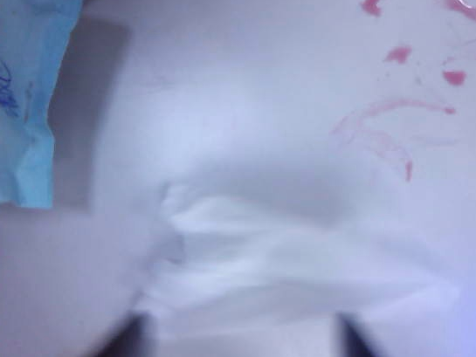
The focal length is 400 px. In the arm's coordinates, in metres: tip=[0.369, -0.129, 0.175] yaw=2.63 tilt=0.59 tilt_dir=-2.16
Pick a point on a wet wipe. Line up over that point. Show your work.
Wet wipe: pixel (281, 276)
Going straight down, the gripper lands at: (251, 239)
Offset right in the image ≈ 0.019 m
Offset up in the image ≈ -0.022 m
Image right, in the arm's axes = (cos(yaw), sin(yaw)) = (cos(2.63), sin(2.63)) = (-0.872, 0.490)
Image up, in the arm's axes = (-sin(yaw), cos(yaw)) = (-0.490, -0.872)
Move = offset right × image right + offset up × image up = 0.019 × (-0.872, 0.490) + (-0.022) × (-0.490, -0.872) = (-0.006, 0.028) m
New position = tip + move = (0.369, -0.129) + (-0.006, 0.028) = (0.363, -0.101) m
Length of the move = √((-0.006)² + 0.028²) = 0.029 m
Lined up to begin with (within 0.02 m)? 0.029 ≥ 0.02, so no
